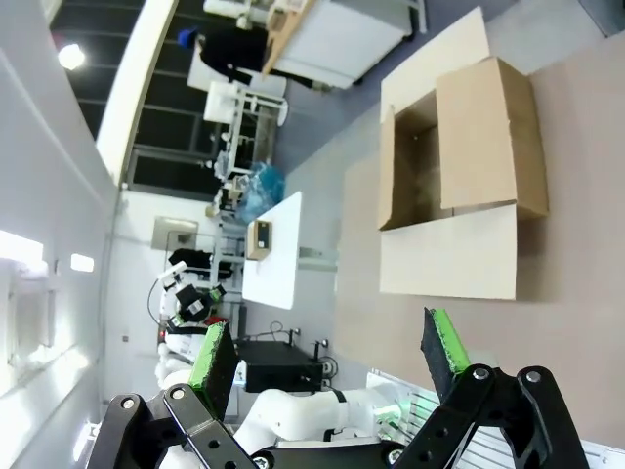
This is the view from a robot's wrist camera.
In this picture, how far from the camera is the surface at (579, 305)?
0.415 m

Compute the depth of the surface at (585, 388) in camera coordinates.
0.369 m

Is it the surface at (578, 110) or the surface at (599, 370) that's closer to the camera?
the surface at (599, 370)

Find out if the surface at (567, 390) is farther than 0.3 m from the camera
yep

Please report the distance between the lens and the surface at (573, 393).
0.388 m

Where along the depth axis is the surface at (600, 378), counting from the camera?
0.348 m

